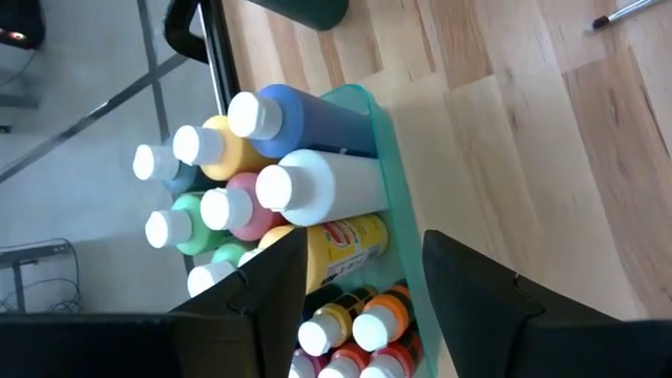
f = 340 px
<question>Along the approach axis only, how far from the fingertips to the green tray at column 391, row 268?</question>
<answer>Approximately 19.3 centimeters.</answer>
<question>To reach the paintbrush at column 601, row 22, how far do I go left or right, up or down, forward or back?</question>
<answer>18.3 centimeters right, 8.8 centimeters up and 17.9 centimeters forward to get there.</answer>
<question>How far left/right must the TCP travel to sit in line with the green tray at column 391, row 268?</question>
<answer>4.1 centimeters right to line up with the green tray at column 391, row 268.</answer>
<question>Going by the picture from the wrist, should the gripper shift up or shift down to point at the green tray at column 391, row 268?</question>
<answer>Down.</answer>
